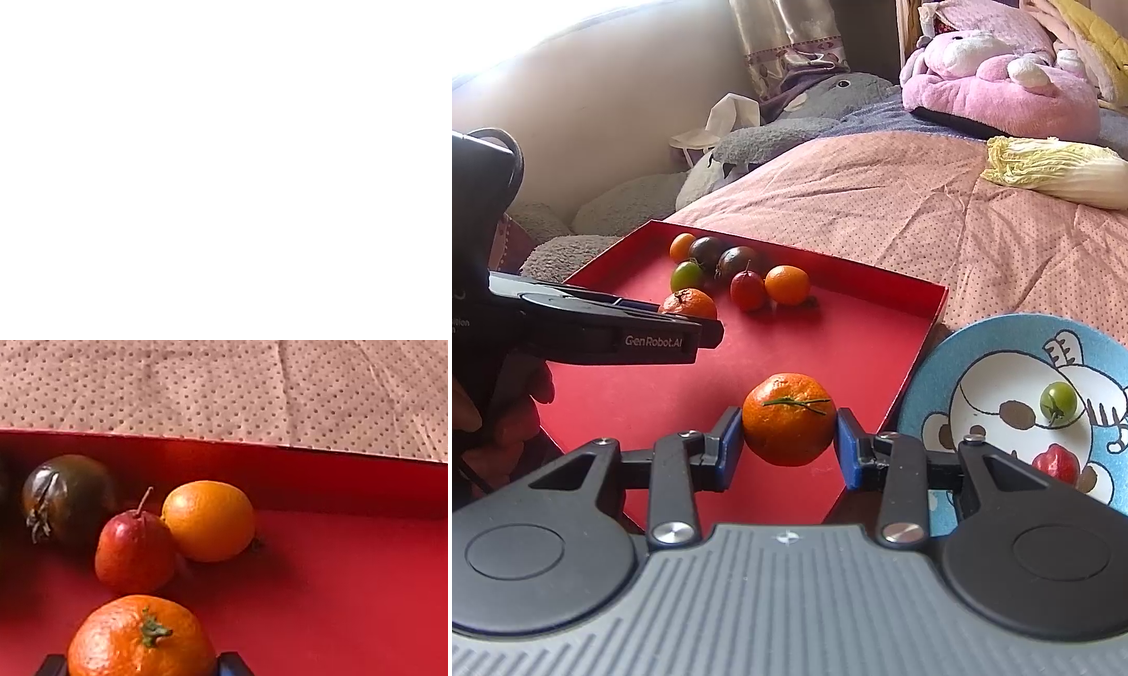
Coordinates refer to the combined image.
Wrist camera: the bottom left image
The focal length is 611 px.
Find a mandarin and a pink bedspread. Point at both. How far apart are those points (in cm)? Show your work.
Mandarin: at (140, 668), depth ~ 13.6 cm
Pink bedspread: at (211, 342), depth ~ 36.0 cm
Difference across the image ~ 14.9 cm
Depth difference = 36.0 - 13.6 = 22.4 cm
Distance = sqrt(difference across the image**2 + depth difference**2) = sqrt(14.9**2 + 22.4**2) = 26.9 cm
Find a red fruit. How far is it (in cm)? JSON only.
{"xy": [134, 552], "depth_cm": 21.3}
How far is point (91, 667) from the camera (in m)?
0.14
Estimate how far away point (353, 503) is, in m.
0.26
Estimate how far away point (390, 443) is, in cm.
30.4
